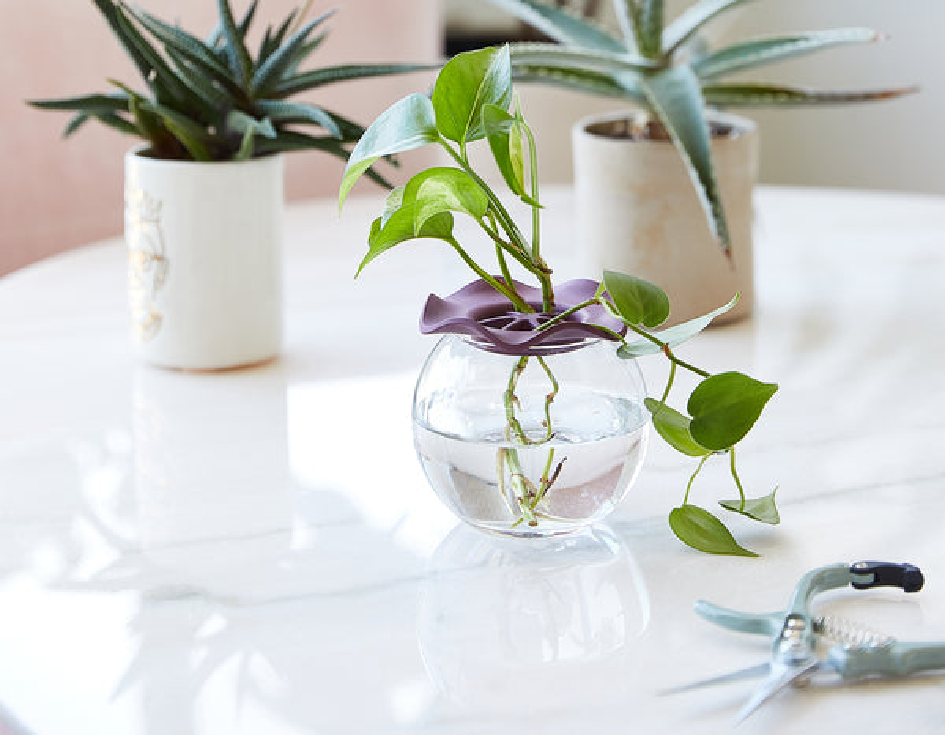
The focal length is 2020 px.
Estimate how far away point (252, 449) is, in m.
1.25
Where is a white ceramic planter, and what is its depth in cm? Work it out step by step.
Pixel: (203, 260)
Edge pixels: (199, 162), (211, 369)
Size in the image = √((211 - 199)² + (369 - 162)²) = 207 px
Actual size ≈ 14.1 cm
Distance from the camera = focal length × actual size / size in the image = 2020 × 14.1 / 207 = 137.6 cm
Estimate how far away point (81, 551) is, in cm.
110.4
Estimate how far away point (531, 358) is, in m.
1.06
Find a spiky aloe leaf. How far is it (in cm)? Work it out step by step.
Pixel: (791, 95)
Edge pixels: (703, 95), (912, 92)
Size in the image = √((912 - 703)² + (95 - 92)²) = 209 px
Actual size ≈ 15.9 cm
Distance from the camera = focal length × actual size / size in the image = 2020 × 15.9 / 209 = 153.7 cm
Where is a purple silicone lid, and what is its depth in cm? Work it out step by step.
Pixel: (520, 326)
Edge pixels: (421, 315), (626, 328)
Size in the image = √((626 - 421)² + (328 - 315)²) = 205 px
Actual size ≈ 10.8 cm
Distance from the camera = focal length × actual size / size in the image = 2020 × 10.8 / 205 = 106.4 cm
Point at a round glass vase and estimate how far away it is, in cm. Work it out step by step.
Pixel: (529, 432)
Edge pixels: (413, 425), (646, 441)
Size in the image = √((646 - 413)² + (441 - 425)²) = 234 px
Actual size ≈ 12.4 cm
Distance from the camera = focal length × actual size / size in the image = 2020 × 12.4 / 234 = 107.0 cm
